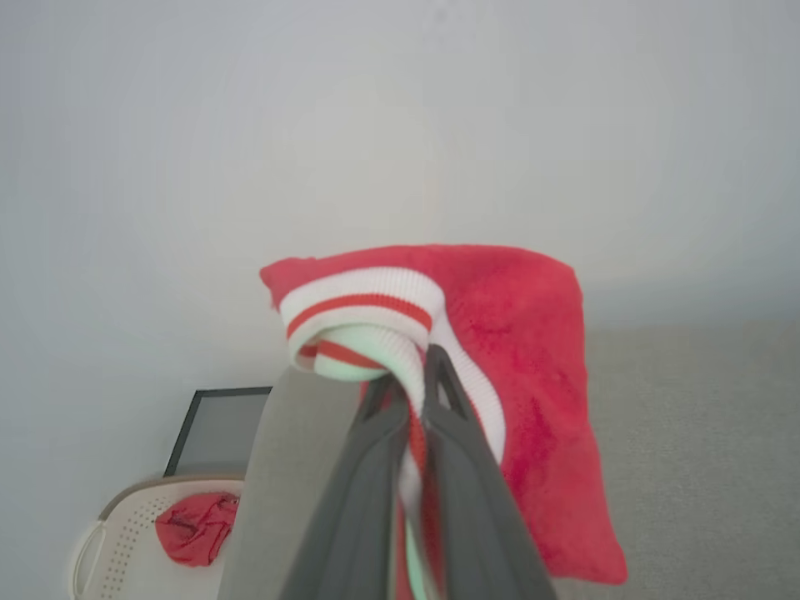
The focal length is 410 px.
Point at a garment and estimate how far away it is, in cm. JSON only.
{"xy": [194, 523], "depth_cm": 65.3}
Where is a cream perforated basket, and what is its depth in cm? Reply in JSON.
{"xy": [124, 569], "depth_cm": 65.3}
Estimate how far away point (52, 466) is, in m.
0.61
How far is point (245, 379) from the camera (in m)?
0.82
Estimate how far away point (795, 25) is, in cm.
39.0
